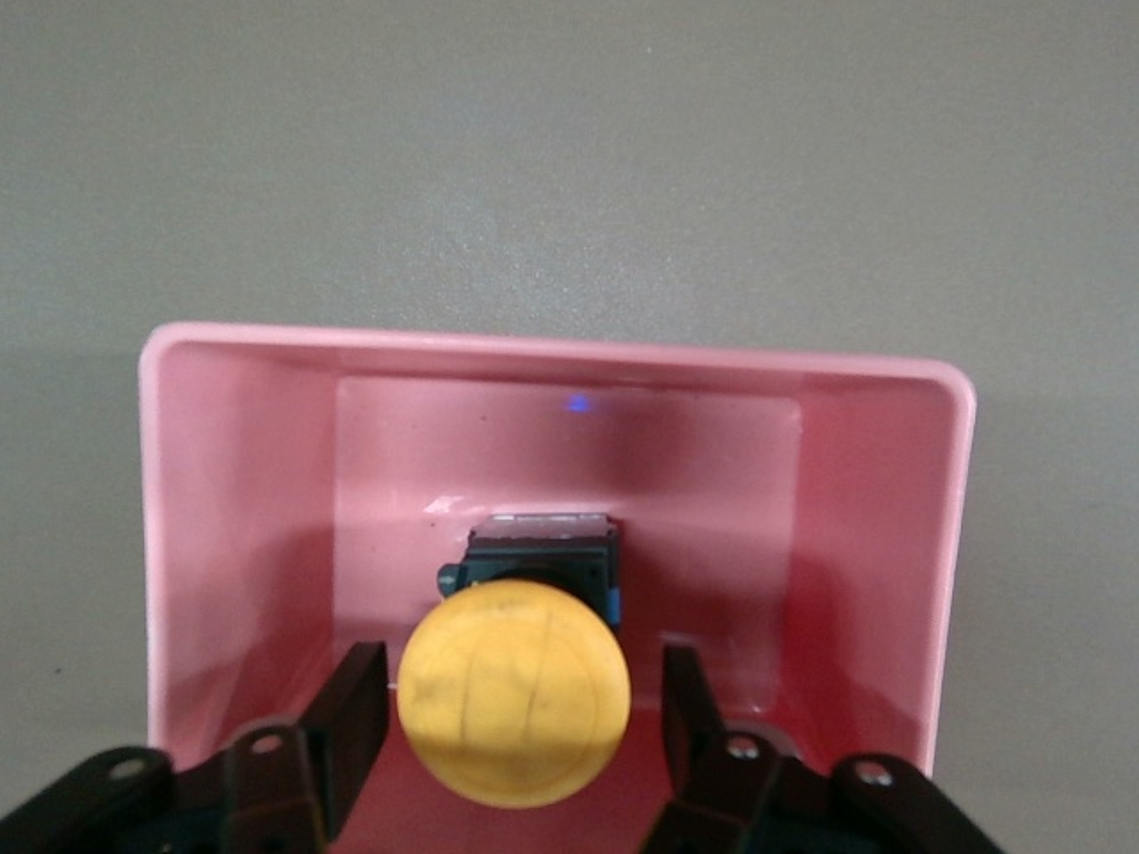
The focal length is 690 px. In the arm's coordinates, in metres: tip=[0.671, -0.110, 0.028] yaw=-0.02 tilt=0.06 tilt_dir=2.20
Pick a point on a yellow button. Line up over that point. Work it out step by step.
Yellow button: at (511, 692)
Spot straight below the gripper: (528, 680)
Error right in the image: about 0.003 m
Error up in the image: about 0.021 m
Image right, in the arm's axes = (cos(yaw), sin(yaw)) = (cos(-0.02), sin(-0.02)) = (1.000, -0.020)
Image up, in the arm's axes = (-sin(yaw), cos(yaw)) = (0.020, 1.000)
Move = error right * image right + error up * image up = 0.003 * (1.000, -0.020) + 0.021 * (0.020, 1.000) = (0.003, 0.021) m
New position = tip + move = (0.671, -0.110) + (0.003, 0.021) = (0.674, -0.089) m
Distance to move = sqrt(0.003^2 + 0.021^2) = 0.021 m
Lined up to begin with (within 0.02 m)? 0.021 >= 0.02, so no
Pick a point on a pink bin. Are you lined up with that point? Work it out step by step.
Pink bin: at (780, 488)
Spot straight below the gripper: (528, 680)
Error right in the image: about 0.066 m
Error up in the image: about 0.041 m
Image right, in the arm's axes = (cos(yaw), sin(yaw)) = (cos(-0.02), sin(-0.02)) = (1.000, -0.020)
Image up, in the arm's axes = (-sin(yaw), cos(yaw)) = (0.020, 1.000)
Move = error right * image right + error up * image up = 0.066 * (1.000, -0.020) + 0.041 * (0.020, 1.000) = (0.067, 0.040) m
New position = tip + move = (0.671, -0.110) + (0.067, 0.040) = (0.738, -0.070) m
Distance to move = sqrt(0.067^2 + 0.040^2) = 0.078 m
Lined up (within 0.02 m)? 0.078 >= 0.02, so no
